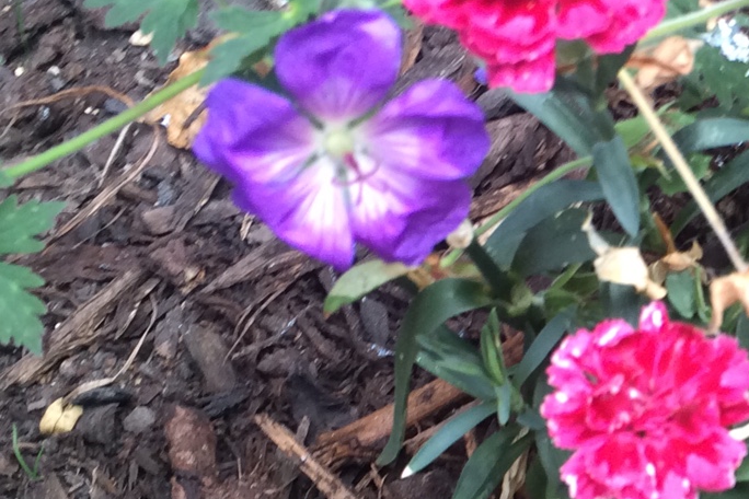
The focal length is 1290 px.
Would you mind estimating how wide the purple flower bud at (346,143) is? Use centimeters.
roughly 5cm

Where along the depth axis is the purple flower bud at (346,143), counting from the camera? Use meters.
0.23m from the camera.

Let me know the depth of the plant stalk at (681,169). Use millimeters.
About 214mm from the camera.

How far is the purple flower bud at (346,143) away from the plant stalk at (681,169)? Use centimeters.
My estimate is 6cm.

